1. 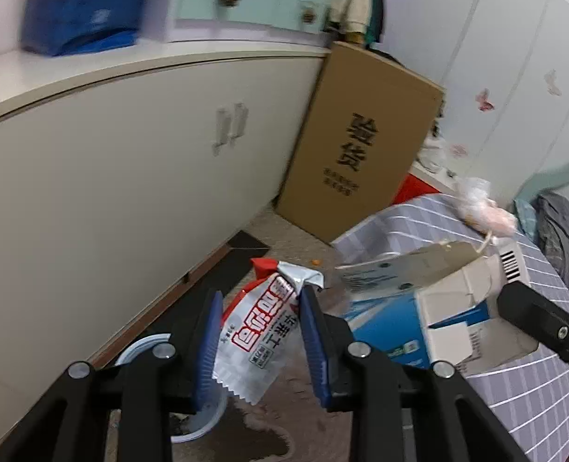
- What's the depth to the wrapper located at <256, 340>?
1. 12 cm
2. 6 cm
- 1. 12 cm
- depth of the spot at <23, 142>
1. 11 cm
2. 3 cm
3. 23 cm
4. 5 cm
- 3. 23 cm
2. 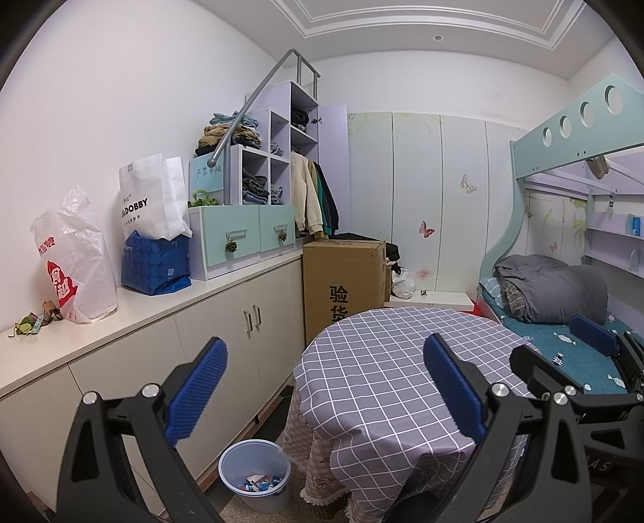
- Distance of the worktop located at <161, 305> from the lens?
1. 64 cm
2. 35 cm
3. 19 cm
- 1. 64 cm
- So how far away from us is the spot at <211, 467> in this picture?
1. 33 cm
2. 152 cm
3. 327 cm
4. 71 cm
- 4. 71 cm
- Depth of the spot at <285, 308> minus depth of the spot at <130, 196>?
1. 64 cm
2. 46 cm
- 1. 64 cm
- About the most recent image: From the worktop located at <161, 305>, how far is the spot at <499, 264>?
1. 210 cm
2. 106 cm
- 1. 210 cm
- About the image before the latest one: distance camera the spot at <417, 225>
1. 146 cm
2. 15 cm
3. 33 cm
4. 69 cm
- 3. 33 cm
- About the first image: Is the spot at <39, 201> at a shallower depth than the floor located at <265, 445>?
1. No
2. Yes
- 2. Yes
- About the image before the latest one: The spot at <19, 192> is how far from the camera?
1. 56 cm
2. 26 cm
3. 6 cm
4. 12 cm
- 2. 26 cm
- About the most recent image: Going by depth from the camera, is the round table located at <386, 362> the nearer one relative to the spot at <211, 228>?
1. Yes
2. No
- 1. Yes
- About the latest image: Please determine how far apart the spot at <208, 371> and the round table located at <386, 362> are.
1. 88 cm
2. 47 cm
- 2. 47 cm
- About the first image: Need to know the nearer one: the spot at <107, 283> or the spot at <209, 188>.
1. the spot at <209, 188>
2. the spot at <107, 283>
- 2. the spot at <107, 283>
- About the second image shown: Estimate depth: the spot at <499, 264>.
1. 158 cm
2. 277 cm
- 1. 158 cm
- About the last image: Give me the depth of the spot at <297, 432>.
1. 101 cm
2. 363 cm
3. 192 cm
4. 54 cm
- 4. 54 cm
